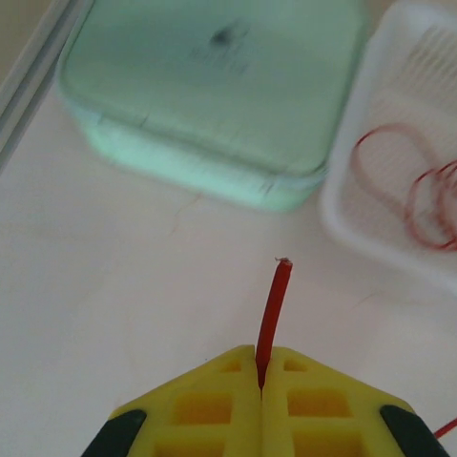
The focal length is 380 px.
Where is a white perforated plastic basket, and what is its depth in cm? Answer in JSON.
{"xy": [352, 205], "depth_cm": 41.5}
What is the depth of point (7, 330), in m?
0.344
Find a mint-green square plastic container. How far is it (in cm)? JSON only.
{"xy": [209, 86], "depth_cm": 32.8}
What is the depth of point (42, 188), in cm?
37.6
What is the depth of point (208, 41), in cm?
33.9
